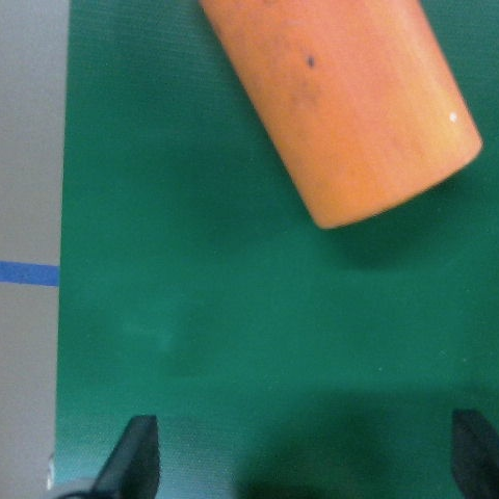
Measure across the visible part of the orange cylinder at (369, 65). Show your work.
Physical span ~ 4.8 cm
Edges: (263, 121), (431, 33)
Apparent span = sqrt((431 - 263)**2 + (121 - 33)**2) = 190 px
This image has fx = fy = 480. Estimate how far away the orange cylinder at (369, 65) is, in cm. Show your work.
Distance = focal length * physical span / apparent span = 480 * 4.8 / 190 = 12.1 cm
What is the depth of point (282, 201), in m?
0.145
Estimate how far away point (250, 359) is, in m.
0.154
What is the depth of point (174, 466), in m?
0.162
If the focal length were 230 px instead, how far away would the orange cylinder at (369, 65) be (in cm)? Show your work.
Distance = focal length * physical span / apparent span = 230 * 4.8 / 190 = 5.8 cm
